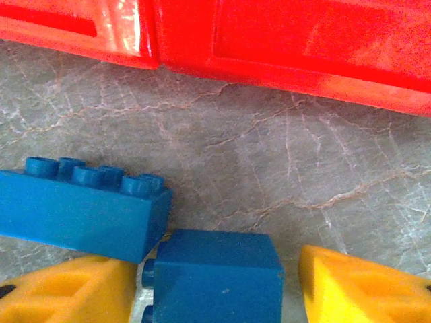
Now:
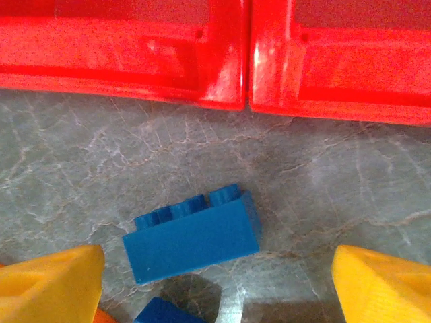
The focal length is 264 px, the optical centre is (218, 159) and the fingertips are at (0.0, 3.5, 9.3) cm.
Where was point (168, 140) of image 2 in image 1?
[79, 103]
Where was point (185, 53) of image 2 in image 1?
out of view
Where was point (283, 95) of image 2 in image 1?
[198, 48]
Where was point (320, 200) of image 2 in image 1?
[246, 179]
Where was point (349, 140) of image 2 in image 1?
[280, 116]
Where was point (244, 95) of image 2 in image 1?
[154, 47]
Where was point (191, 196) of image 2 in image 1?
[104, 166]
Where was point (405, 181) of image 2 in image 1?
[331, 162]
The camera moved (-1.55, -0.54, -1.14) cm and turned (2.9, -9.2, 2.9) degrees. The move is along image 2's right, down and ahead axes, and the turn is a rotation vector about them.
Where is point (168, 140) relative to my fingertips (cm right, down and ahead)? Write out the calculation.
Match in image 1: (79, 103)
Lens distortion: small
Without the rotation = (79, 103) rotated by (-2.9, 9.2, -2.9) degrees = (128, 126)
Disparity in x = 128 - 168 = -40 px
Pixels from centre = 128 - 218 = -90 px
Depth = (focal length × move right - pixels from centre × move ahead) / disparity = (264 × (-1.55) - (-90) × (-1.14)) / (-40) = (-409.2 - 102.6) / (-40) = -511.8 / (-40) = 12.8 cm
Right of the camera = (x - centre x) × depth / focal length = (168 - 218) × 12.8 / 264 = -2.4 cm
Down from the camera = (y - centre y) × depth / focal length = (140 - 159) × 12.8 / 264 = -0.9 cm
Offset = (right, down, depth) - fingertips = (-2.4, -0.9, 12.8) - (0.0, 3.5, 9.3) = (-2.4, -4.4, 3.5) cm
Would the fingertips close on that exact spot? no
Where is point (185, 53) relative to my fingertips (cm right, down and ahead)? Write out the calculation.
Match in image 1: out of view, so can't triangulate
Depth by eye ≈ 8.1 cm
Right of the camera = (x - centre x) × depth / focal length = (185 - 218) × 8.1 / 264 = -1.0 cm
Down from the camera = (y - centre y) × depth / focal length = (53 - 159) × 8.1 / 264 = -3.3 cm
Offset = (right, down, depth) - fingertips = (-1.0, -3.3, 8.1) - (0.0, 3.5, 9.3) = (-1.0, -6.8, -1.2) cm
Would the fingertips close on that exact spot? no
